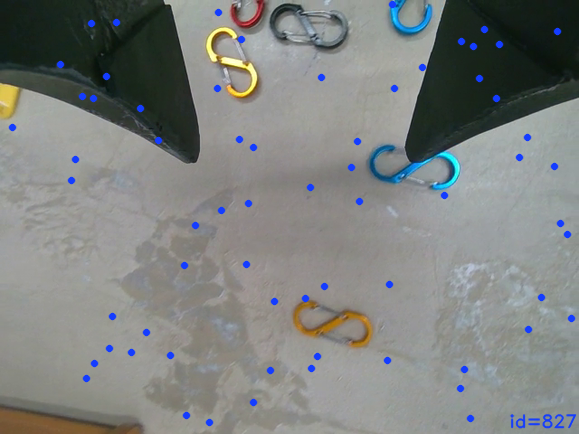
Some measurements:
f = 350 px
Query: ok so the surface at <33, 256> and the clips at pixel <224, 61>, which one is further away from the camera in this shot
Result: The surface at <33, 256>
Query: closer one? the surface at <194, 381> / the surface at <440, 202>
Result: The surface at <440, 202>
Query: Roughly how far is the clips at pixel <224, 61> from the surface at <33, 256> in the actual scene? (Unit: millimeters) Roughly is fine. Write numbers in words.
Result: Two hundred twenty-two millimetres
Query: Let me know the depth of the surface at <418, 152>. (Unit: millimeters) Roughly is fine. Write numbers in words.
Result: One hundred thirty-four millimetres
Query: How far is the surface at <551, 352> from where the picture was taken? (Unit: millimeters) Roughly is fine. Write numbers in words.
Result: Two hundred three millimetres
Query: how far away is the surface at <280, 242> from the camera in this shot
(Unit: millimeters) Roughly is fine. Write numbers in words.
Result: Two hundred thirty-seven millimetres
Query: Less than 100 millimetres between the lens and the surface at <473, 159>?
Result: Nope
